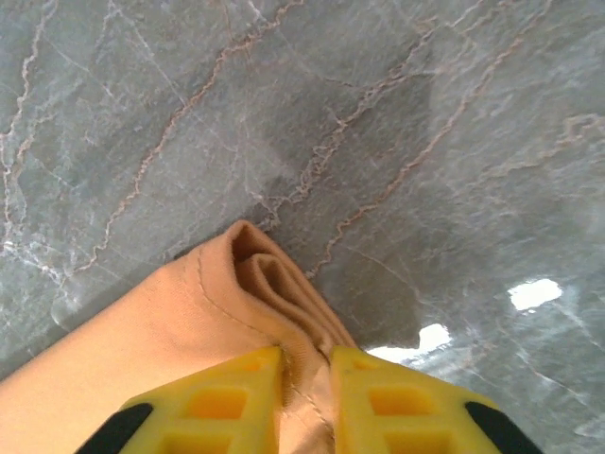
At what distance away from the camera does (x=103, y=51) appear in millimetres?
84

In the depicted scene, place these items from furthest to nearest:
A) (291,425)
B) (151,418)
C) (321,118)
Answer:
(291,425) > (321,118) > (151,418)

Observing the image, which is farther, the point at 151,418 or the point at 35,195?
the point at 35,195

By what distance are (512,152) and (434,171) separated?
0.017 m

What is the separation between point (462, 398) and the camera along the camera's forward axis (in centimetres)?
6.5

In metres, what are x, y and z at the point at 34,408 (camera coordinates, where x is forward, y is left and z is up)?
(0.121, 0.090, -0.061)

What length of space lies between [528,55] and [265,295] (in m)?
0.076

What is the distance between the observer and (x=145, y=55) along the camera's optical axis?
8.3 centimetres

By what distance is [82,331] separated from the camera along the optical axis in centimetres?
10.9

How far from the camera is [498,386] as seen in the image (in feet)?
0.319

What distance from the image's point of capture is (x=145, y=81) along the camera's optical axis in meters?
0.085

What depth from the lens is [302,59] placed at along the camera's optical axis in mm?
78

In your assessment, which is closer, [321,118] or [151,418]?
[151,418]

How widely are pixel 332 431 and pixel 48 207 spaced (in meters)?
0.098

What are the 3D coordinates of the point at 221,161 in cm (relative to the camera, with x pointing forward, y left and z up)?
(8.8, 2.0, 1.5)

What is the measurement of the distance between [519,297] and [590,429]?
0.045 m

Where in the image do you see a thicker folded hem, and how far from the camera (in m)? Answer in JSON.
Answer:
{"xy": [265, 274], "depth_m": 0.089}

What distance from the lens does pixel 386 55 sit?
0.249 feet
